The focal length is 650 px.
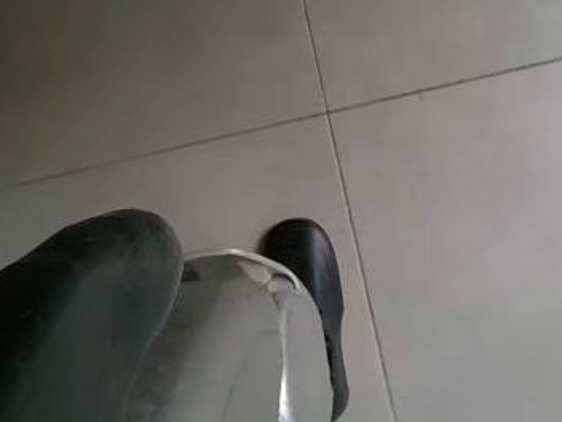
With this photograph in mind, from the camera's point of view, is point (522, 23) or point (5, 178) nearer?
point (522, 23)

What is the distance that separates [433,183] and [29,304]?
57.0 cm

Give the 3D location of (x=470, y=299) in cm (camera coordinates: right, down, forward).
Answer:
(18.3, 8.6, 61.2)

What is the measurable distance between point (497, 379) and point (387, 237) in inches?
6.84

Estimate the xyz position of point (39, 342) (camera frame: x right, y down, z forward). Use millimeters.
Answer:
(-23, 13, 66)

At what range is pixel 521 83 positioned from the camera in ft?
1.95

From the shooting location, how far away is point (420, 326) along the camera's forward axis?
622 millimetres

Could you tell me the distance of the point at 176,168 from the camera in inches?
25.65

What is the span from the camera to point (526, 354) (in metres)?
0.60

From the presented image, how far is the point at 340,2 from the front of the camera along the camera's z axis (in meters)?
0.61

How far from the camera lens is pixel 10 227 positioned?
2.252ft

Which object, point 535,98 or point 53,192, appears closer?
point 535,98

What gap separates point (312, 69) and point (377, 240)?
0.18m

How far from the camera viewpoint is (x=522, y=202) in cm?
59.8

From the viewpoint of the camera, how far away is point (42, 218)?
679 mm

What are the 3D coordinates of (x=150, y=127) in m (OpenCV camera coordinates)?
(-0.127, -0.083, 0.653)

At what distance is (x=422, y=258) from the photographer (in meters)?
0.62

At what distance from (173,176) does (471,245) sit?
0.30 meters

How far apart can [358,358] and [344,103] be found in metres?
0.25

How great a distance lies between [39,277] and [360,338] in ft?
1.91
